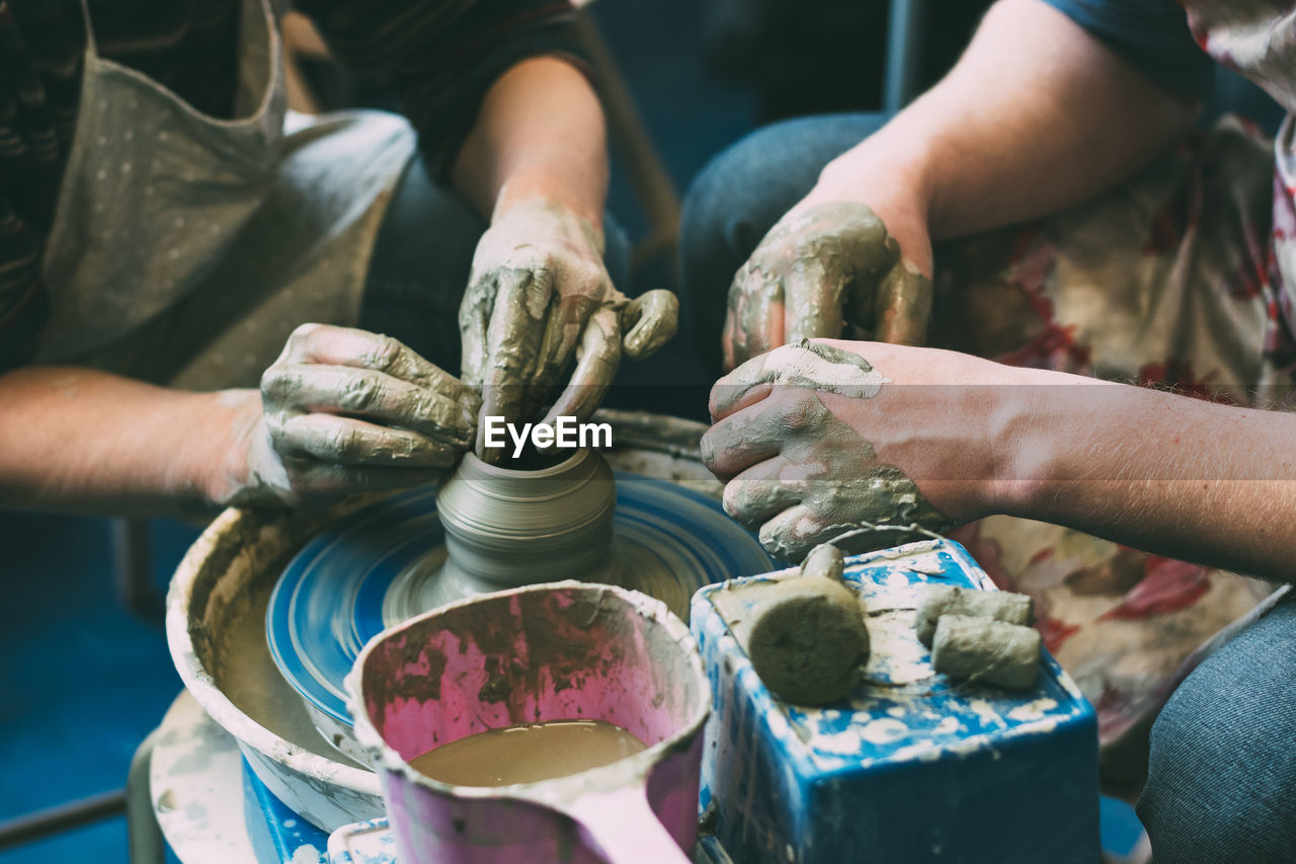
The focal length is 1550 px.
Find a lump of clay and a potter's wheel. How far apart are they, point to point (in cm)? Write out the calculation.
Lump of clay: at (810, 633), depth: about 64.3 cm
Potter's wheel: at (413, 554), depth: about 96.2 cm
Offset across the image: about 21.3 cm
Depth offset = 96.2 - 64.3 = 31.9 cm
Distance = sqrt(offset across the image^2 + depth offset^2) = sqrt(21.3^2 + 31.9^2) = 38.4 cm
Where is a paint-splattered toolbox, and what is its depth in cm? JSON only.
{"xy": [894, 742], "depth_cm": 62.9}
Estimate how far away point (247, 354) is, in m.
1.166
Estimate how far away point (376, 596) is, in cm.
92.6
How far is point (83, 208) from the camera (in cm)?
100.1
